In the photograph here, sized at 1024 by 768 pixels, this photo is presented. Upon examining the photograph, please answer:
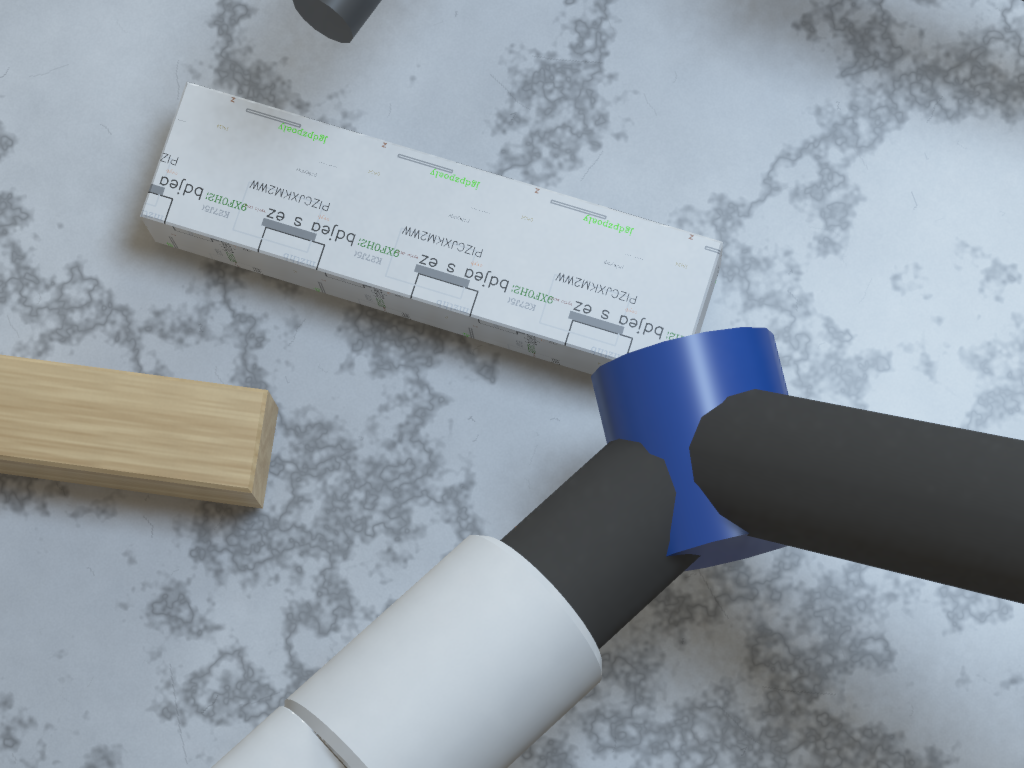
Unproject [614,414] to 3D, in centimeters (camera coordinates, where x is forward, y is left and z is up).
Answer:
(101.1, -3.1, -0.9)

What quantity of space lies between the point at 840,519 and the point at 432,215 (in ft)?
0.695

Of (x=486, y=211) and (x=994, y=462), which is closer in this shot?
(x=994, y=462)

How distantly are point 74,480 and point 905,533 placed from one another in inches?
12.44

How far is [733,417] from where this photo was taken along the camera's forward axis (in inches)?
38.83

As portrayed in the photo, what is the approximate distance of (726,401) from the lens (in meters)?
0.996

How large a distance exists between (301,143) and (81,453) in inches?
4.87

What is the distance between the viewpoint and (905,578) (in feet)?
3.611

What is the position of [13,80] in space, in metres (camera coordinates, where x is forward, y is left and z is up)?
(1.143, 0.170, 0.103)

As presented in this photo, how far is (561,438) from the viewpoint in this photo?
43.84 inches

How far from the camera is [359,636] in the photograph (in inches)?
38.79

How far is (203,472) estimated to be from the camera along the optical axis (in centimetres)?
108.0

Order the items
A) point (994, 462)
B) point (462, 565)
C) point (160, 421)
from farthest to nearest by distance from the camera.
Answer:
point (160, 421) > point (462, 565) > point (994, 462)

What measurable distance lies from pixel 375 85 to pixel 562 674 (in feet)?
0.831

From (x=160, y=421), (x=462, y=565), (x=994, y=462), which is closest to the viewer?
(x=994, y=462)

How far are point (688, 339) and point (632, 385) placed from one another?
0.022 meters

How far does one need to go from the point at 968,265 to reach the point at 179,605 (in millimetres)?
285

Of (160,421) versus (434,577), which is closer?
(434,577)

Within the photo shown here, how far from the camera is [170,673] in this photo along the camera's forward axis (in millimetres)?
1104

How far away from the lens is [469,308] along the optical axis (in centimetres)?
108.4

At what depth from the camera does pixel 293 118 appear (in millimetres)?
1098

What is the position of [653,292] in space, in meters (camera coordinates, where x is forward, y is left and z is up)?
(1.083, -0.046, 0.030)

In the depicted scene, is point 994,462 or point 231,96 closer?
point 994,462
